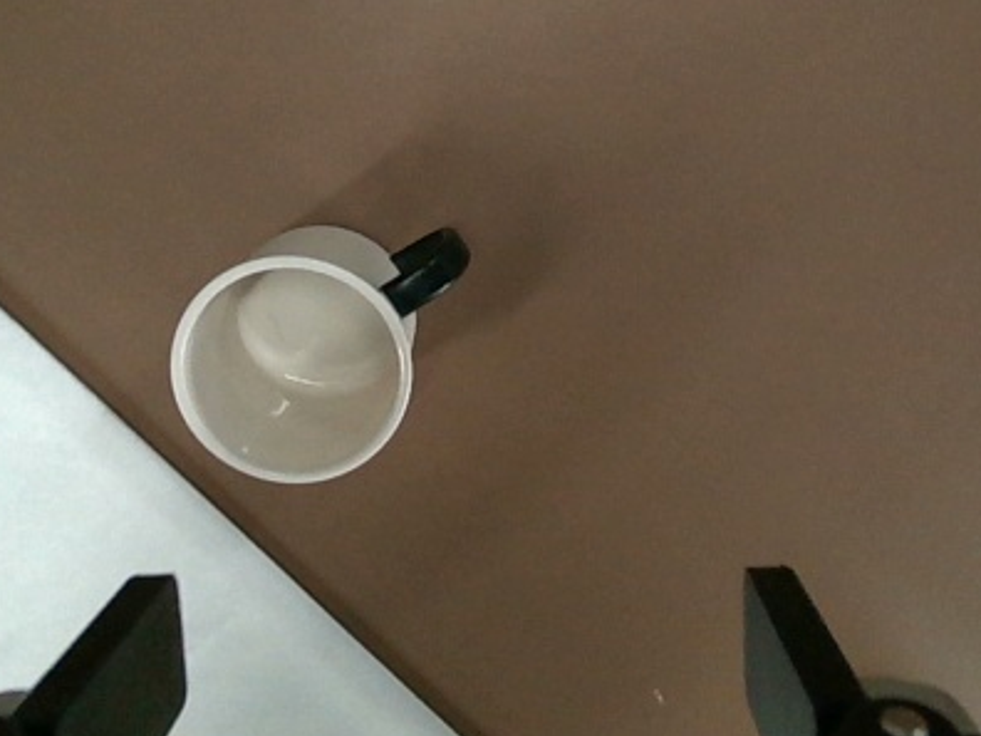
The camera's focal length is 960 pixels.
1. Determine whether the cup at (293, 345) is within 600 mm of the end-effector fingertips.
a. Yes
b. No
a
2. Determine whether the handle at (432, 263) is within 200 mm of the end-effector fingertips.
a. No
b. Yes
a
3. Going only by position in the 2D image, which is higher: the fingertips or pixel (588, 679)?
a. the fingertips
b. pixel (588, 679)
a
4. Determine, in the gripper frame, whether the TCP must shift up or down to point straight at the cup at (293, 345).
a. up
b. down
b
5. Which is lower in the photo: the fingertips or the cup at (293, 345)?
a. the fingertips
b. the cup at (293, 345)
a
